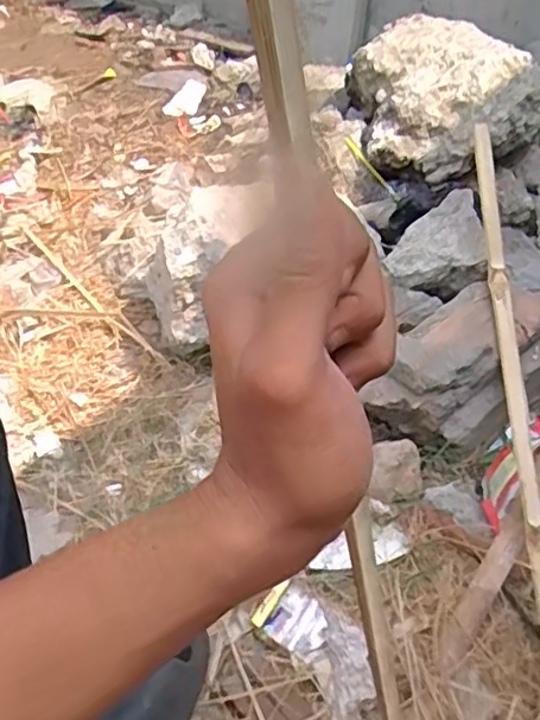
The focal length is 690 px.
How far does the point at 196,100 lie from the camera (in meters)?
1.529

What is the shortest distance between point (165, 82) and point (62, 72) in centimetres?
24.6

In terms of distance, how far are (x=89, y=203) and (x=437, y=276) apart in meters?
0.679

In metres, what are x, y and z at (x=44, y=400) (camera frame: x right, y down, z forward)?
(-0.327, 0.058, 1.008)

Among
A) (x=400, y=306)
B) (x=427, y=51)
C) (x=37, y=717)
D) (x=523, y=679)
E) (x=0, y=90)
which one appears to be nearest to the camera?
(x=37, y=717)

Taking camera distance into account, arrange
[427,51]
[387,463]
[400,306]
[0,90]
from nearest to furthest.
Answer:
[387,463]
[400,306]
[427,51]
[0,90]

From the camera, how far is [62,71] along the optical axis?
160.9 centimetres

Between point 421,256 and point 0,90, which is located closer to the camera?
point 421,256

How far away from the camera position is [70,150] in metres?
1.383

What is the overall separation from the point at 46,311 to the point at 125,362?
0.520ft

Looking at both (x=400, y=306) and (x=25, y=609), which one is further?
(x=400, y=306)

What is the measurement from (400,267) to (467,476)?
332 mm

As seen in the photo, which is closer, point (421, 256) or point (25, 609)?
point (25, 609)

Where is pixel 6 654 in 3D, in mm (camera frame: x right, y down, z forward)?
(-88, 98, 238)

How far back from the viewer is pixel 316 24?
1567mm

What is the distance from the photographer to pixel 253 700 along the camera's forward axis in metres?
0.706

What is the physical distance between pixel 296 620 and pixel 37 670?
0.596 meters

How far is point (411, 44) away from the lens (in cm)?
122.8

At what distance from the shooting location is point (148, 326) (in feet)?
3.658

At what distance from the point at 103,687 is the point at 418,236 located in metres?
0.914

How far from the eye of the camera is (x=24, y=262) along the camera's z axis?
1.156 meters

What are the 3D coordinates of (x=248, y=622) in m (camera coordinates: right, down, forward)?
(-0.024, 0.290, 0.786)

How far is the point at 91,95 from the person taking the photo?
1552 millimetres
